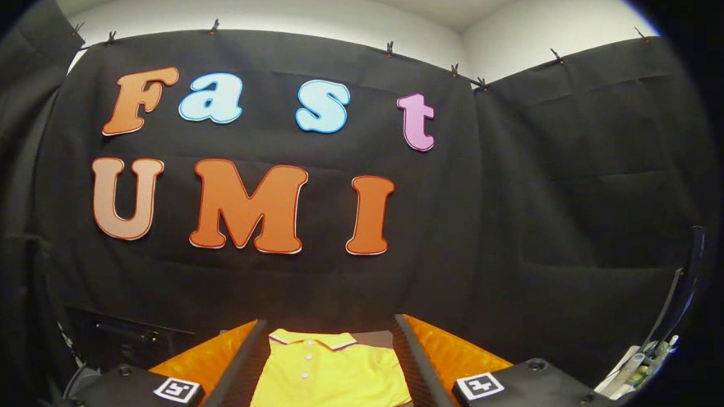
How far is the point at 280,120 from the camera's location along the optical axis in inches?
38.04

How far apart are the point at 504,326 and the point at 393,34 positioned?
2.003 meters

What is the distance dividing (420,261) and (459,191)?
433 mm

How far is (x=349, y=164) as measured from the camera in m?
1.048

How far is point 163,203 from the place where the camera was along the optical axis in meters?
0.757

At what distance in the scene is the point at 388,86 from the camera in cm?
118.6

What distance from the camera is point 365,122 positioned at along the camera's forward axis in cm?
110.3

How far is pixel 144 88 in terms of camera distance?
0.749 metres

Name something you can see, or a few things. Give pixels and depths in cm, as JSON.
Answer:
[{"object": "yellow polo shirt", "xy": [325, 388], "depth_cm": 32.0}]

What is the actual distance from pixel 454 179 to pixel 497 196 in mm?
249

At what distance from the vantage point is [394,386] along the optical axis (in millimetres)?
339

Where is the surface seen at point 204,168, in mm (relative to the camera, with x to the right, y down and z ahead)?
(-549, -146, 825)

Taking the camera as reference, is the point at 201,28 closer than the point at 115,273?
No

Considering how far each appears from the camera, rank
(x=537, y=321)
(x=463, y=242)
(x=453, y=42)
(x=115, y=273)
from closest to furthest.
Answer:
(x=115, y=273) → (x=537, y=321) → (x=463, y=242) → (x=453, y=42)

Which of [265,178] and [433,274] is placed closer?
[265,178]

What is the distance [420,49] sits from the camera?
1500mm

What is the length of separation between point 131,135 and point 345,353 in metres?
1.102

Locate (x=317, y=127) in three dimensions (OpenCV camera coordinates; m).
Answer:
(-0.170, -0.345, 1.018)
